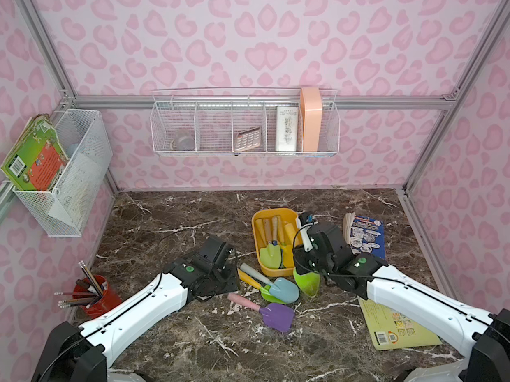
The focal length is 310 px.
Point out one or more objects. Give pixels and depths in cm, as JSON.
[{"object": "pink box on shelf", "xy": [311, 107], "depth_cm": 82.8}, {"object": "green red book in basket", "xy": [37, 159], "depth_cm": 73.5}, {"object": "white box on shelf", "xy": [287, 117], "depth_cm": 93.7}, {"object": "small calculator on shelf", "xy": [250, 138], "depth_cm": 95.5}]
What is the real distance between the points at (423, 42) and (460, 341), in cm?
80.8
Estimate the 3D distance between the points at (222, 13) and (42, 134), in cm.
55.3
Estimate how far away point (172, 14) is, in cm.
81.3
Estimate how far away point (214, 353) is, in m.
0.84
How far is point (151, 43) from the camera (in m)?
0.86
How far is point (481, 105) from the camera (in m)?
0.90
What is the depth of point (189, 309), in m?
0.92
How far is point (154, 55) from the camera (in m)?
0.89
